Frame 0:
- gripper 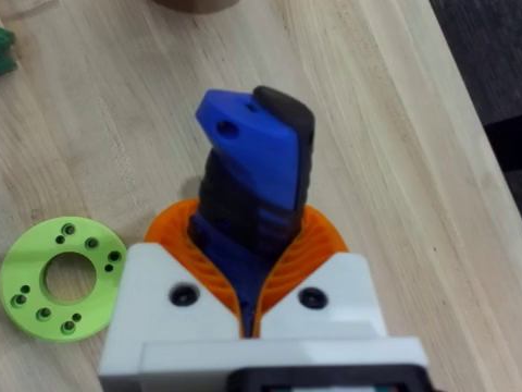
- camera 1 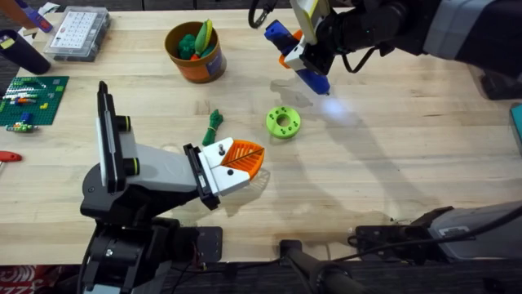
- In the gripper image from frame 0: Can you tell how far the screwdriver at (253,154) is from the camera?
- 14.7 centimetres
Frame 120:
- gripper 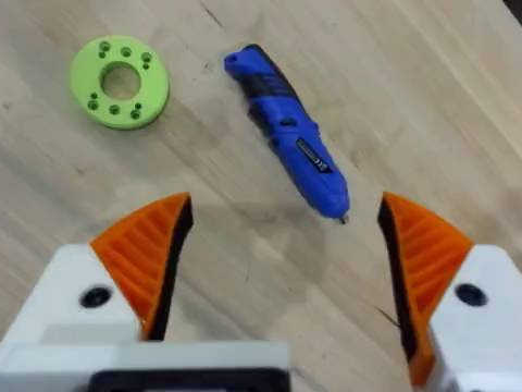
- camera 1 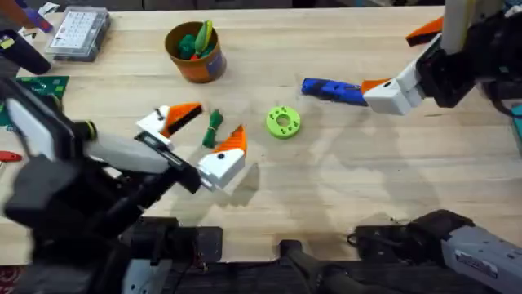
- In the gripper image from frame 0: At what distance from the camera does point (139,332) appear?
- 10.9 centimetres
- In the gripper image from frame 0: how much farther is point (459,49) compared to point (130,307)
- 144.7 centimetres
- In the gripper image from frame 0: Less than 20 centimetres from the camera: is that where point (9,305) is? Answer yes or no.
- No
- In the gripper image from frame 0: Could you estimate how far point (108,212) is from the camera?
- 30.4 centimetres
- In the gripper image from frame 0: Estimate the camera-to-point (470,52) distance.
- 158.1 centimetres
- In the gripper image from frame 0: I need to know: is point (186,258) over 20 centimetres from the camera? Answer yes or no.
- No
